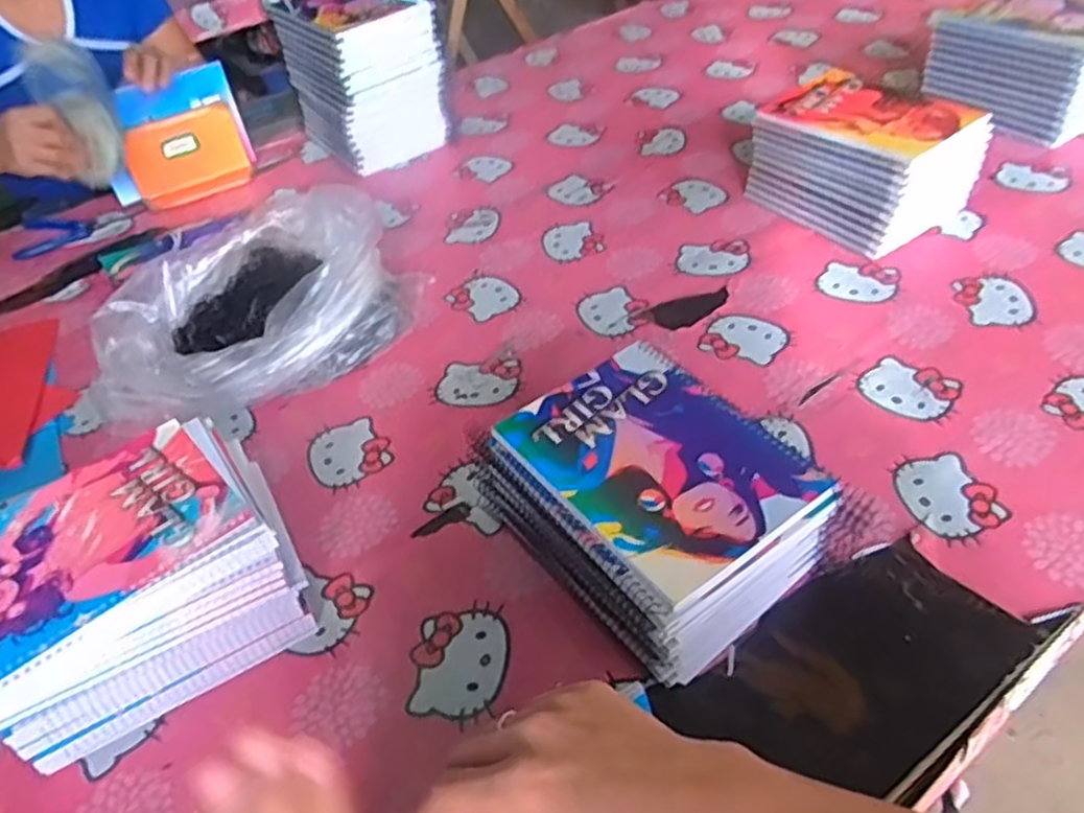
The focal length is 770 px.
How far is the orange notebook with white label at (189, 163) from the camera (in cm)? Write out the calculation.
Endpoints: (130, 177), (241, 137)
Actual size ≈ 16.7 cm
Size in the image = √((241 - 130)² + (177 - 137)²) = 118 px
Distance = focal length × actual size / size in the image = 770 × 16.7 / 118 = 109.0 cm
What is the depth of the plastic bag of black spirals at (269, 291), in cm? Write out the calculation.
Endpoints: (88, 395), (380, 249)
Actual size ≈ 33.9 cm
Size in the image = √((380 - 88)² + (395 - 249)²) = 326 px
Distance = focal length × actual size / size in the image = 770 × 33.9 / 326 = 80.1 cm
